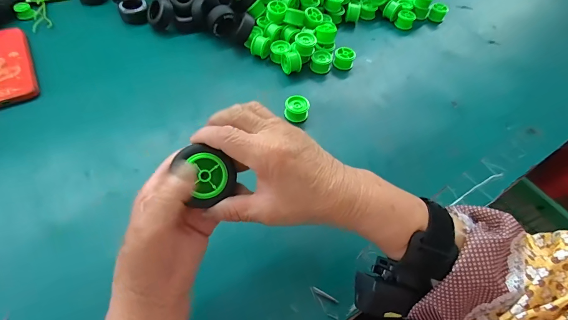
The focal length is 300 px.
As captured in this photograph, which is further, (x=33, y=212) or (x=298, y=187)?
(x=33, y=212)

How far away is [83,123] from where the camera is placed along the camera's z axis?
0.390 meters

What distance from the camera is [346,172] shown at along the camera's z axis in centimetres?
23.3

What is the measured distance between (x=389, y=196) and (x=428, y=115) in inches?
11.15

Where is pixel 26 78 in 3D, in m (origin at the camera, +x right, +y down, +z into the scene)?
(-0.360, -0.114, 0.420)

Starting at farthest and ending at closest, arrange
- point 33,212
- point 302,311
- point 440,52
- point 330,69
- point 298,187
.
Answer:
point 440,52
point 330,69
point 33,212
point 302,311
point 298,187

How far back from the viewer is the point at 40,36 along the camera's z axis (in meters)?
0.482

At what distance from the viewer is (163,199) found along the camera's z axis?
0.641 feet

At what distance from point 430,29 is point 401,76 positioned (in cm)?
19.3

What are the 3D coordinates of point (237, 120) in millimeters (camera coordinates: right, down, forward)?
(-35, -30, 228)

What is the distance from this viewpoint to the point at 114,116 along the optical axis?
401mm

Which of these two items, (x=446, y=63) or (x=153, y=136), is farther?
(x=446, y=63)

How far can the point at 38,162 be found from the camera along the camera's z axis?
357 millimetres

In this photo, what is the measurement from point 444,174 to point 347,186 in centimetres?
25.3

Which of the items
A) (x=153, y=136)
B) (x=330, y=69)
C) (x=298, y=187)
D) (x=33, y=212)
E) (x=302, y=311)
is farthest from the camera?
(x=330, y=69)

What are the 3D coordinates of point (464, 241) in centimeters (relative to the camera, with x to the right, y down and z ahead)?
(13.5, 6.1, 22.4)

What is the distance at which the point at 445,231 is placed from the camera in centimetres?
22.9

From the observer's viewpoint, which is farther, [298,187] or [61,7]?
[61,7]

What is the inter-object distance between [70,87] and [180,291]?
14.07 inches

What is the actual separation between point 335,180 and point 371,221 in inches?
1.57

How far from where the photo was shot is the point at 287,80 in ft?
1.564

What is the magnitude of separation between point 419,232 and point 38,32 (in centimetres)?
62.4

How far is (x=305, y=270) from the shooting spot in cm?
31.6
